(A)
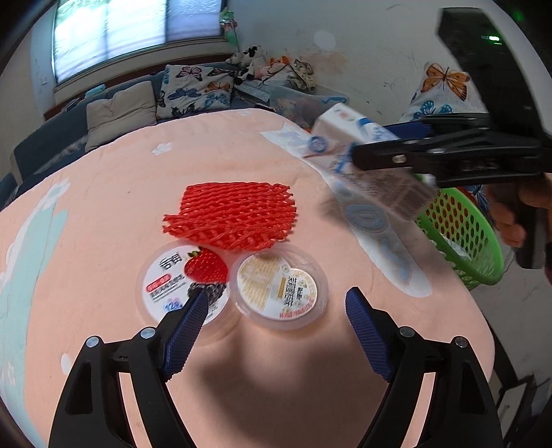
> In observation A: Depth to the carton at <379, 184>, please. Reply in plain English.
The z-distance from the camera to the carton at <379, 184> is 14.3 cm.
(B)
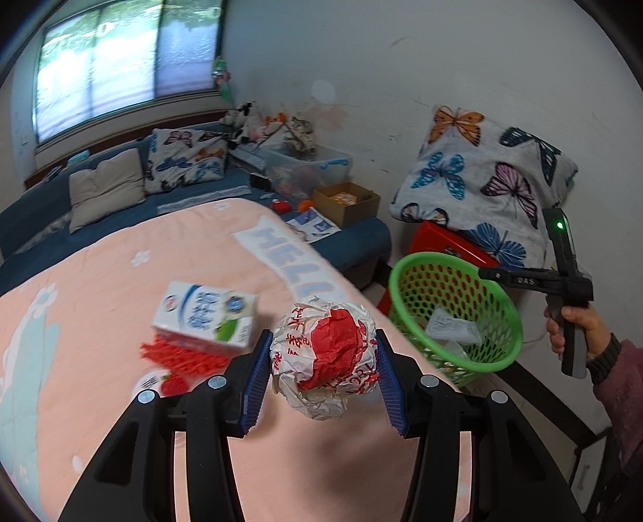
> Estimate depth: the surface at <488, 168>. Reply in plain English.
The surface at <488, 168> appears at a camera distance of 55.9 cm.
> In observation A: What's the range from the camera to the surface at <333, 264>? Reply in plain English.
The distance from the camera to the surface at <333, 264> is 19.8 cm.
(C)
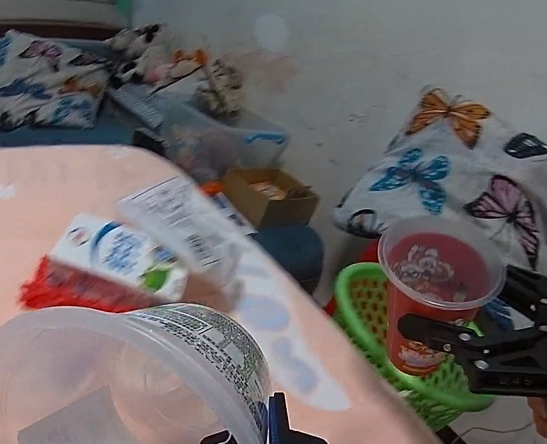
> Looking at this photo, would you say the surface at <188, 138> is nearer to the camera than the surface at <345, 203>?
No
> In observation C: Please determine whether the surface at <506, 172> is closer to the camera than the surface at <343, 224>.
Yes
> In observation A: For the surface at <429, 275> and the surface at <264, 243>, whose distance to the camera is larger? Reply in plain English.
Given the surface at <429, 275> and the surface at <264, 243>, the farther one from the lens is the surface at <429, 275>.
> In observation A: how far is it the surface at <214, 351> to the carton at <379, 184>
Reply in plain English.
The straight-line distance between the surface at <214, 351> and the carton at <379, 184> is 17.6 cm.
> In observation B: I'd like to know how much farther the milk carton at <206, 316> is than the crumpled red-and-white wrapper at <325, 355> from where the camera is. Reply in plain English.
The distance from the camera to the milk carton at <206, 316> exceeds that to the crumpled red-and-white wrapper at <325, 355> by 14.1 cm.
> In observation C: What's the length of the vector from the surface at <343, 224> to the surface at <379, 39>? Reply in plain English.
As the crow flies, the surface at <343, 224> to the surface at <379, 39> is 64.1 cm.
